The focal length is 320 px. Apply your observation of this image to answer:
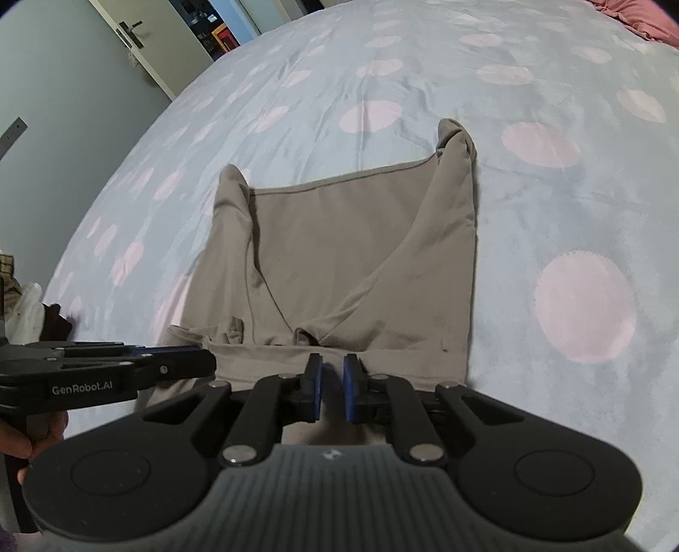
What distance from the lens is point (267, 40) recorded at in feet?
2.922

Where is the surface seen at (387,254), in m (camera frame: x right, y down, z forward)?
(0.032, -0.019, 0.204)

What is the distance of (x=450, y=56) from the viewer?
0.335 meters

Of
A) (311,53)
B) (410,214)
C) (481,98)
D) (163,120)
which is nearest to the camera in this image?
(410,214)

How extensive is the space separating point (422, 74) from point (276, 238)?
0.286m

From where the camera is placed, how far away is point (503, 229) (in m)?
0.187

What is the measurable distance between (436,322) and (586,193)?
0.511ft

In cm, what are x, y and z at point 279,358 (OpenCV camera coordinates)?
(-3.2, 4.1, 17.1)

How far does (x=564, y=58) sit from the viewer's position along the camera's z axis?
0.253 metres

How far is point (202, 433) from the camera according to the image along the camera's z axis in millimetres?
62

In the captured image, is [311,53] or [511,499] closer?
[511,499]

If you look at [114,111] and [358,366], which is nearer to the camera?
[358,366]

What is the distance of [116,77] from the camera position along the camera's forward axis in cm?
124.7

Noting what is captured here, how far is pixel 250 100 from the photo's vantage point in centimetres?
50.2

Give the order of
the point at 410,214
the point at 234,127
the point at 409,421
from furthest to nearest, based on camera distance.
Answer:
the point at 234,127 > the point at 410,214 > the point at 409,421

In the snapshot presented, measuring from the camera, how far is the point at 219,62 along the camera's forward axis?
3.417ft

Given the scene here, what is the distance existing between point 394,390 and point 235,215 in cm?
23.5

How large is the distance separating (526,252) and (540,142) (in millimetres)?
118

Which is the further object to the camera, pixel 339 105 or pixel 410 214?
pixel 339 105

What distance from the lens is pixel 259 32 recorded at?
2.359m

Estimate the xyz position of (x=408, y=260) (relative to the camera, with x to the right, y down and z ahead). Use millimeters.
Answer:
(41, -15, 183)

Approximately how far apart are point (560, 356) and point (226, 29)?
146.08 inches

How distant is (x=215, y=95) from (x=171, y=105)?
44.3cm
